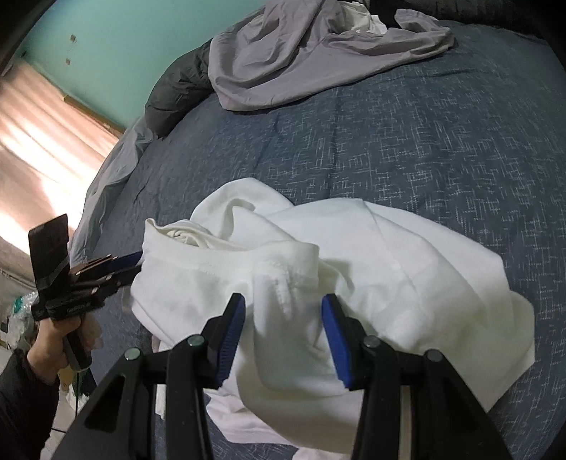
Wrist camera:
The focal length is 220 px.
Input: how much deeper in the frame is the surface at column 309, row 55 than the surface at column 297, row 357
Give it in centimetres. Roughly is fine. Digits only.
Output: 19
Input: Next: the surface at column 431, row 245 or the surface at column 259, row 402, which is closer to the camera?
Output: surface at column 259, row 402
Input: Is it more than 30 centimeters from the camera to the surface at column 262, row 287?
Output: No.
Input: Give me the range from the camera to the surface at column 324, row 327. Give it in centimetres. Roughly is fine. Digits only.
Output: 10
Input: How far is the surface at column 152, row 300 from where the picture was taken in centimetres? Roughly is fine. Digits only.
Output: 17
